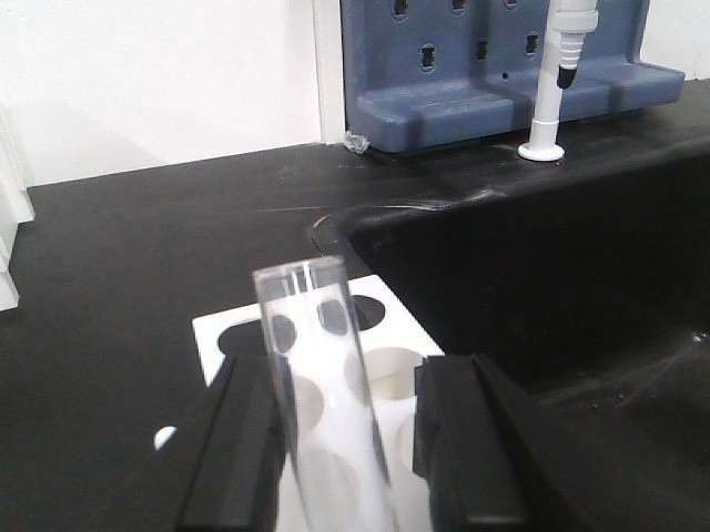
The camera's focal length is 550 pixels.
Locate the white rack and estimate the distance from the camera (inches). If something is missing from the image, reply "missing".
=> [382, 334], 7 in
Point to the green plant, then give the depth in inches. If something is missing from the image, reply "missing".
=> missing
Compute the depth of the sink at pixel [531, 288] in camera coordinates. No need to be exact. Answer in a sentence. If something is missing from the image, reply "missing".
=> Looking through the camera, the sink at pixel [531, 288] is about 22 in away.
